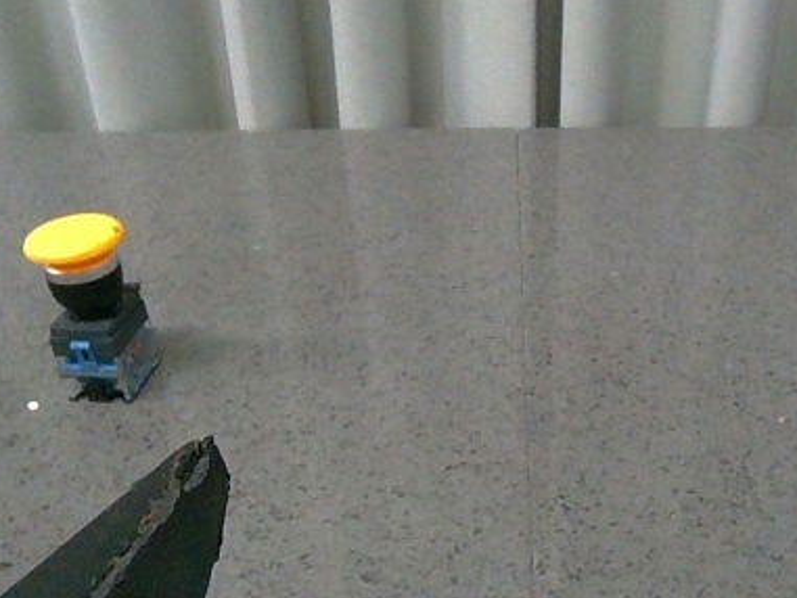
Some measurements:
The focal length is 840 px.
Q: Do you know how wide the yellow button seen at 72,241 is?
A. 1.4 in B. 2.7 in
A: A.
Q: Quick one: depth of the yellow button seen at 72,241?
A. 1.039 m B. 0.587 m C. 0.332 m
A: C.
